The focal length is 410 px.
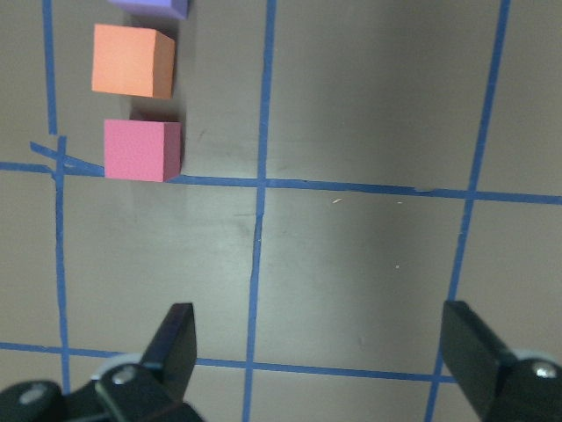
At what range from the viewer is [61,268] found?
502 mm

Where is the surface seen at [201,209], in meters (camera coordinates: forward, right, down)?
(0.480, -0.101, 0.000)

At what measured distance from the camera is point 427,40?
0.431 m

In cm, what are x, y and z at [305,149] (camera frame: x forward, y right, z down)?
(46.1, 1.9, -6.8)

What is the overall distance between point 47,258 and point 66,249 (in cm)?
2.7

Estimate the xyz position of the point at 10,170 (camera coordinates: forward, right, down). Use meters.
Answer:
(0.474, -0.322, -0.045)

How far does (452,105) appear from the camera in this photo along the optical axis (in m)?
0.446

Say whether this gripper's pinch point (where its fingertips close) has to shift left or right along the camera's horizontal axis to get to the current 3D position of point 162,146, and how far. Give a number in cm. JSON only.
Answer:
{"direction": "left", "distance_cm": 13.5}

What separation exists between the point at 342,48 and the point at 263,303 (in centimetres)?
30.8

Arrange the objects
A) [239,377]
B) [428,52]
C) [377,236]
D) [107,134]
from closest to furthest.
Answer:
[107,134], [428,52], [377,236], [239,377]

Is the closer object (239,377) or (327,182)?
(327,182)

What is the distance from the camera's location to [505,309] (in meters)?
0.501

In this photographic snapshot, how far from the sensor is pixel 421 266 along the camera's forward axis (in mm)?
491

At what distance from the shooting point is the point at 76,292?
0.509m

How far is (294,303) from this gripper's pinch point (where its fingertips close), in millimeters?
356

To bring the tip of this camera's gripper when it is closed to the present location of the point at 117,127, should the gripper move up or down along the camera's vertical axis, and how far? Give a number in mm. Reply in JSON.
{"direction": "up", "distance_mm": 119}

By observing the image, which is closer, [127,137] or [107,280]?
[127,137]

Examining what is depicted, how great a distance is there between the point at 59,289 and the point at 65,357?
0.095 meters

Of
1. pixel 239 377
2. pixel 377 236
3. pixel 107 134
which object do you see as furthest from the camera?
pixel 239 377

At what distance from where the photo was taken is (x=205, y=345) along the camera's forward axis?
523mm

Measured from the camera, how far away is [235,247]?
49.0cm

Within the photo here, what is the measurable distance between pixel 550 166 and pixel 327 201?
251 mm

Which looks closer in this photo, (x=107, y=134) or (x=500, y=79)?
(x=107, y=134)

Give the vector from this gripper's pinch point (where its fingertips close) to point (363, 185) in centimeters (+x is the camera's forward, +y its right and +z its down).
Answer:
(31.0, 7.4, -6.6)

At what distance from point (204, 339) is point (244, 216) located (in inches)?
6.73

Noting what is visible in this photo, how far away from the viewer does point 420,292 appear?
0.499m

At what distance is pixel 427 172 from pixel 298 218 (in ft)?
0.509
